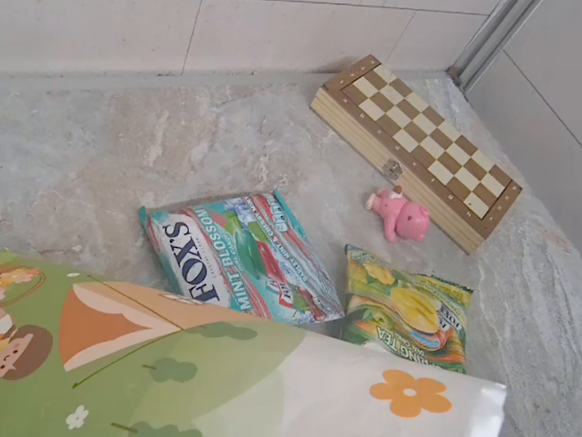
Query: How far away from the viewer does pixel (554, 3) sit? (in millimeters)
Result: 814
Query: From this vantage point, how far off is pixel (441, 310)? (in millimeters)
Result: 558
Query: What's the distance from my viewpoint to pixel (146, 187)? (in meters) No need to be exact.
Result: 0.50
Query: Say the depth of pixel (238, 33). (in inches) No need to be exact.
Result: 25
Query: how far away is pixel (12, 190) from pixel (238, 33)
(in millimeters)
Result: 320
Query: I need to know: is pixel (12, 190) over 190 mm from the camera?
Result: Yes
